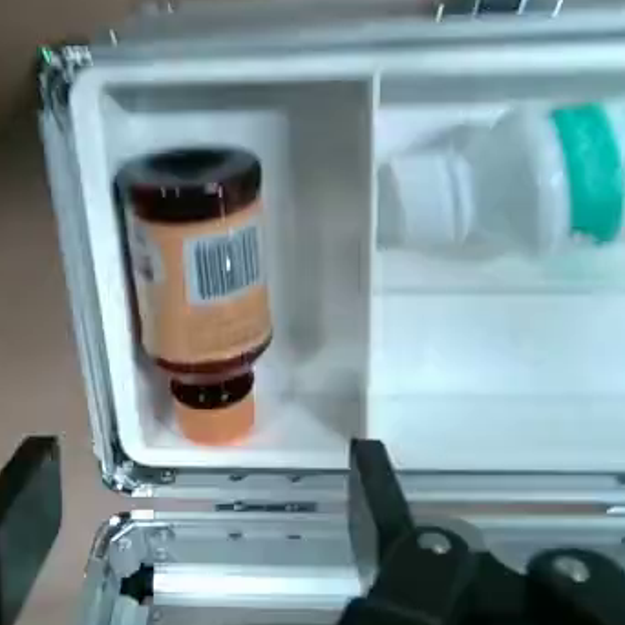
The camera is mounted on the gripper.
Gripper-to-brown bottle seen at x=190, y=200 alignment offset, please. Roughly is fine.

Left by 1 centimetre / up by 5 centimetres

